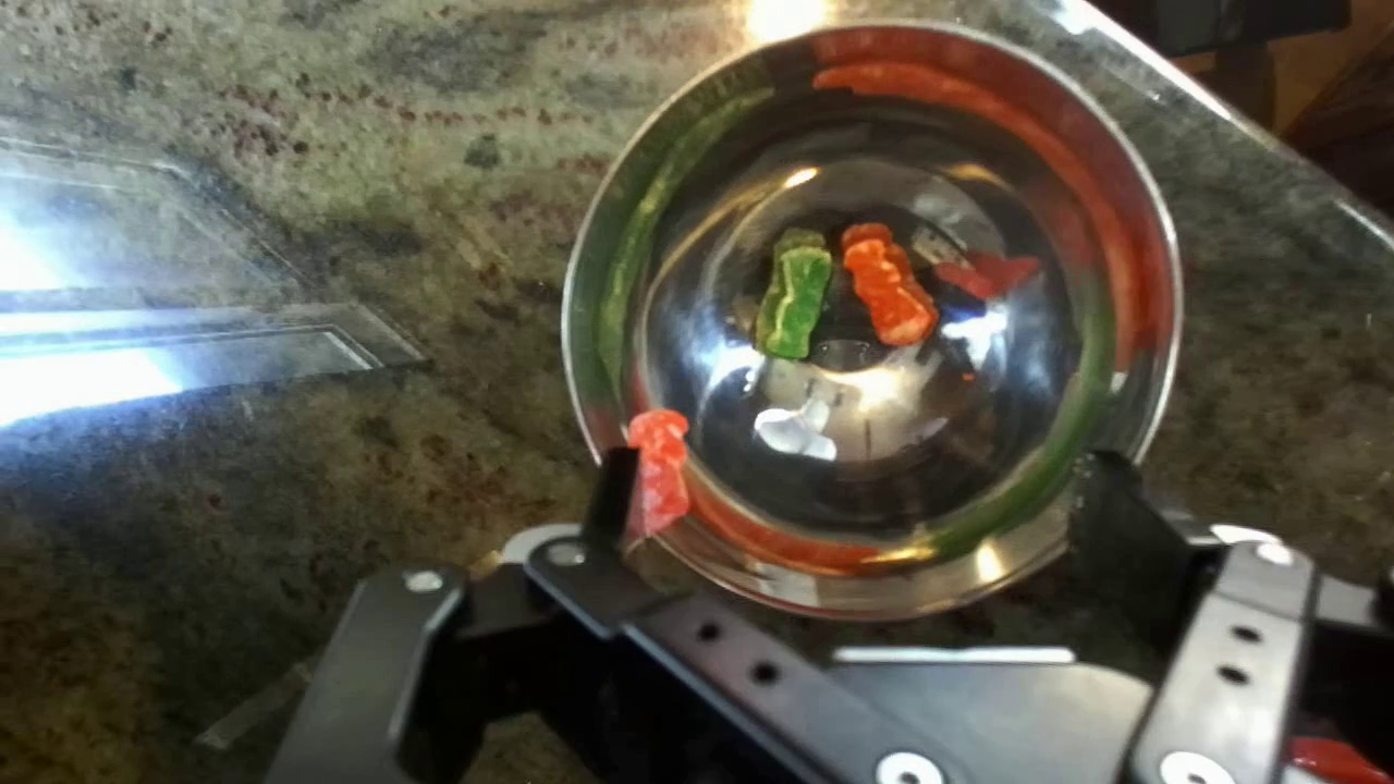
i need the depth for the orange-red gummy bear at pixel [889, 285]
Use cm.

20.0

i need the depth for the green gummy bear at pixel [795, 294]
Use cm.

20.3

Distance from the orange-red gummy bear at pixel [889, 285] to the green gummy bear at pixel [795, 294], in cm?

2.3

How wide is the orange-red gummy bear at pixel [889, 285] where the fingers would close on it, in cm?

1.3

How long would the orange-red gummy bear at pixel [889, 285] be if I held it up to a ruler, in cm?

2.9

